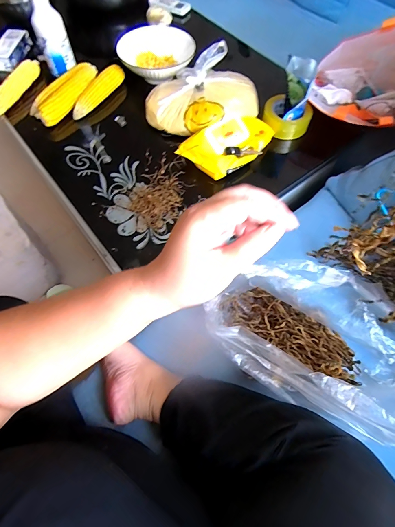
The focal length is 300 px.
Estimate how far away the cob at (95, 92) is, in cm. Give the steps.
Opposite edges: (72, 116), (122, 69)
True span ≈ 16.7 cm
Apparent span = √((122 − 72)² + (116 − 69)²) = 69 px
Depth = focal length × true span ÷ apparent span = 300 × 16.7 ÷ 69 = 72.6 cm
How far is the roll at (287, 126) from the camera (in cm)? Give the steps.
Opposite edges: (263, 109), (308, 126)
True span ≈ 11.3 cm
Apparent span = √((308 − 263)² + (126 − 109)²) = 48 px
Depth = focal length × true span ÷ apparent span = 300 × 11.3 ÷ 48 = 70.6 cm
